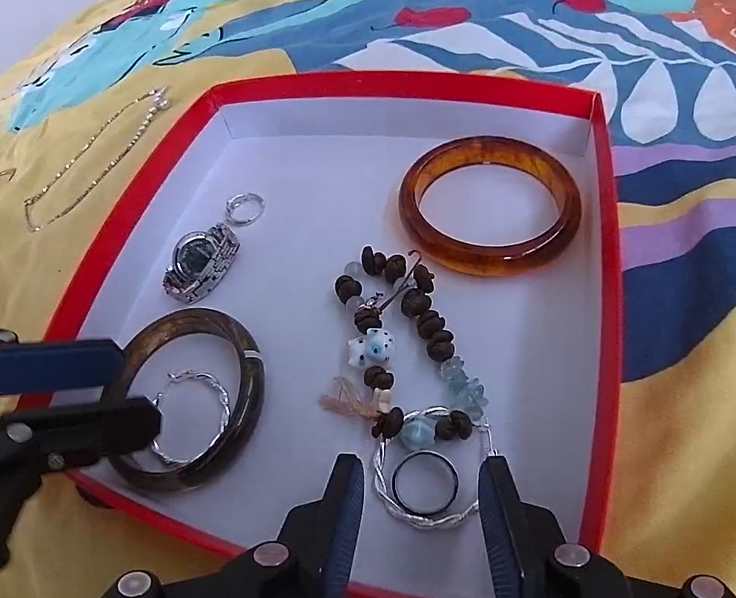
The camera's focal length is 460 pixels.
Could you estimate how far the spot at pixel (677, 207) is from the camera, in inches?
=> 7 in
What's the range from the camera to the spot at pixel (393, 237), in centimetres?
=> 19 cm
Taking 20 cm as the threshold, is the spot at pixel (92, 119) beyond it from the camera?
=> Yes
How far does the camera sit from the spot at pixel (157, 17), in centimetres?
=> 51 cm
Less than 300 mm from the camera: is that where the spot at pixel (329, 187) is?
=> Yes
